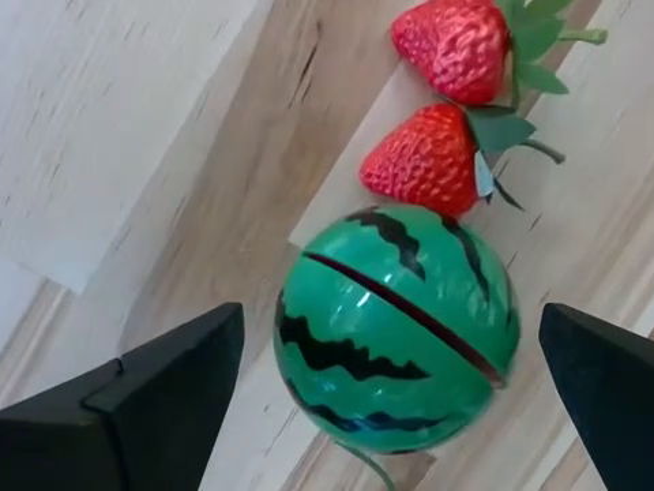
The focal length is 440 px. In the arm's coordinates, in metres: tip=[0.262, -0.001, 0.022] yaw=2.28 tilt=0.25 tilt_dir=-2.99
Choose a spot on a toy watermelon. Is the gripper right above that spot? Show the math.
Toy watermelon: pixel (393, 334)
Where the gripper would land: (403, 327)
Offset right in the image ≈ -0.006 m
Offset up in the image ≈ 0.005 m
Image right, in the arm's axes = (cos(yaw), sin(yaw)) = (cos(2.28), sin(2.28)) = (-0.651, 0.759)
Image up, in the arm's axes = (-sin(yaw), cos(yaw)) = (-0.759, -0.651)
Move = offset right * image right + offset up * image up = -0.006 * (-0.651, 0.759) + 0.005 * (-0.759, -0.651) = (0.000, -0.008) m
Target = tip + move = (0.262, -0.001) + (0.000, -0.008) = (0.262, -0.009) m
Distance to move = sqrt(0.000^2 + (-0.008)^2) = 0.008 m
Lined up (within 0.02 m)? 0.008 < 0.02, so yes
